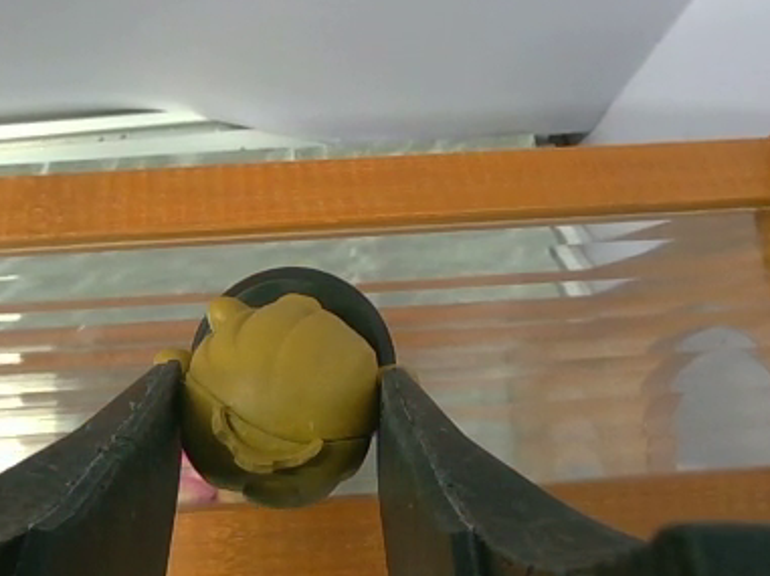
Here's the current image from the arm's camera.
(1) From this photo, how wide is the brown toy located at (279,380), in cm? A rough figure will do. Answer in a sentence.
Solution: The physical width of the brown toy located at (279,380) comes out to 3 cm.
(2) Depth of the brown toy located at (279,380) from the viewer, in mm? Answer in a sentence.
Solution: From where the picture was taken, the brown toy located at (279,380) is about 126 mm away.
